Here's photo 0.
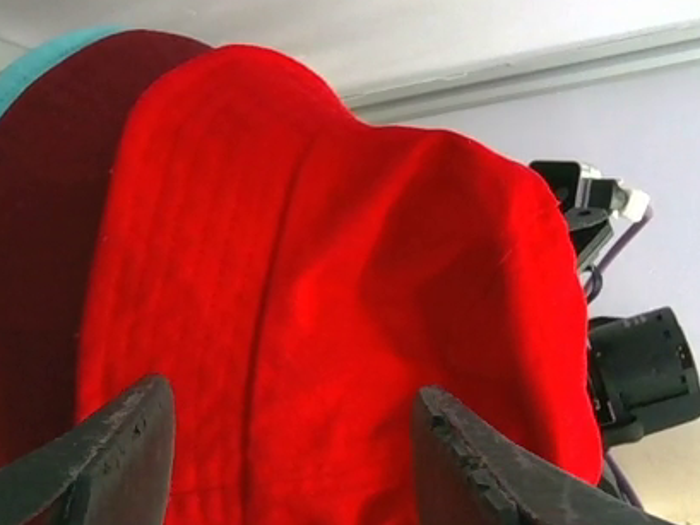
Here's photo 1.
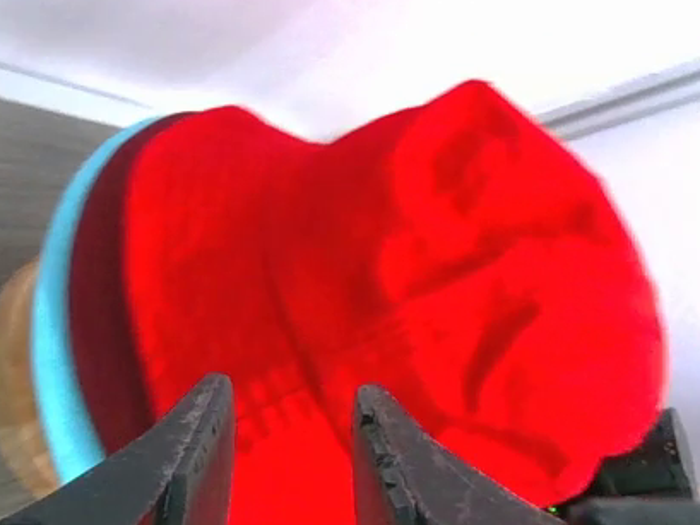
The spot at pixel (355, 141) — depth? 25.5 cm.
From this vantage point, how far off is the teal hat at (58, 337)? 24.7 cm.
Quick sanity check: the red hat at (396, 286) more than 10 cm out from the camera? Yes.
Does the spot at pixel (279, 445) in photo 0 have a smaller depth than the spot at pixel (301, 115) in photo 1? Yes.
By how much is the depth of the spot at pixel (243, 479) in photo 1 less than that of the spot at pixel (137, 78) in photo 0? 3.9 cm.
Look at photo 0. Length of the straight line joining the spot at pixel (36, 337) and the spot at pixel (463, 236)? 13.1 cm.
